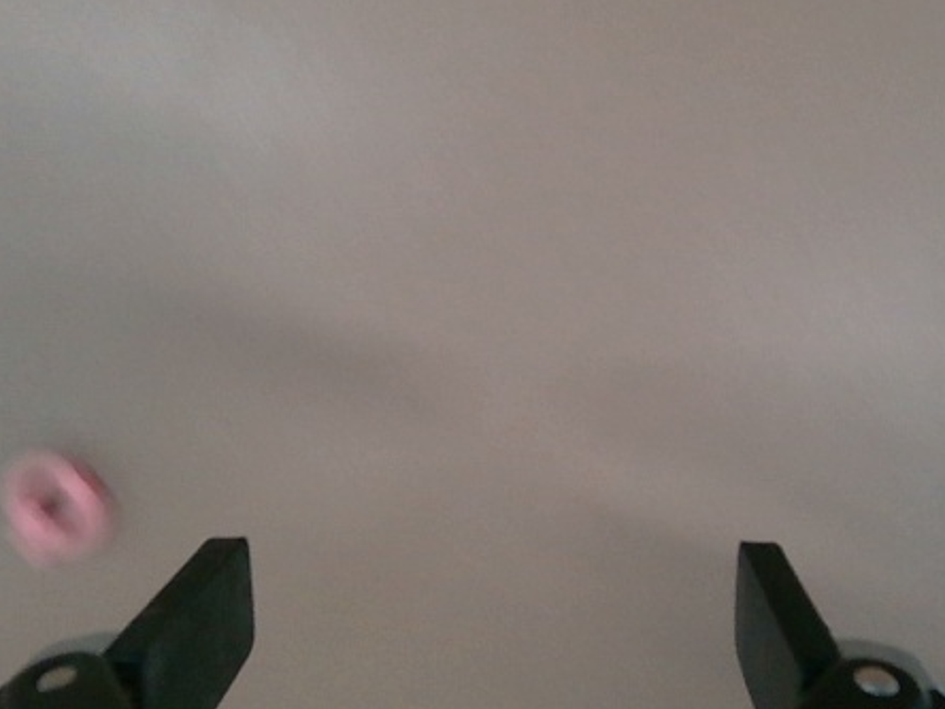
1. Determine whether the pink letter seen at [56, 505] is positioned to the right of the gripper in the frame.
No.
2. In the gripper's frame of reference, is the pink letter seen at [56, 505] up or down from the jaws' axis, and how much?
Down by 4.2 cm.
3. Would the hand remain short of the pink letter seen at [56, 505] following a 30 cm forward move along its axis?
No.
